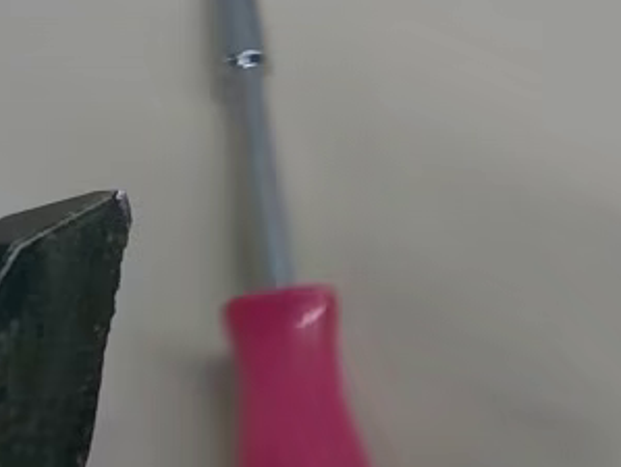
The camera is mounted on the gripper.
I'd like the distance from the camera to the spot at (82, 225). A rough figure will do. 9 centimeters
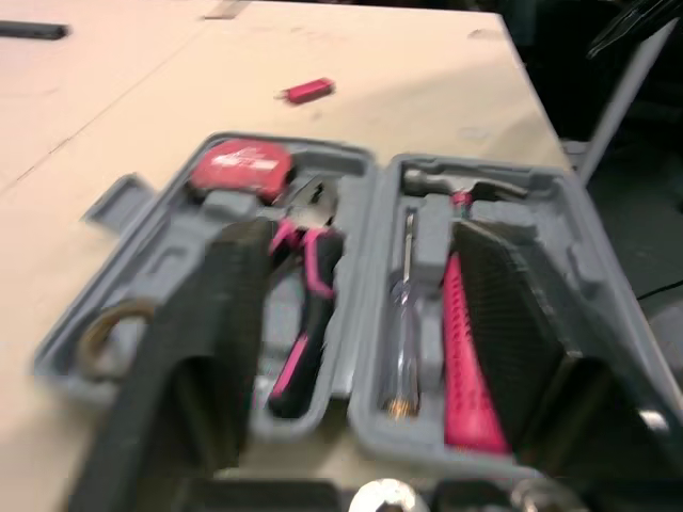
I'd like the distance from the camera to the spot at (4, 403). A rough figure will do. 19 centimeters
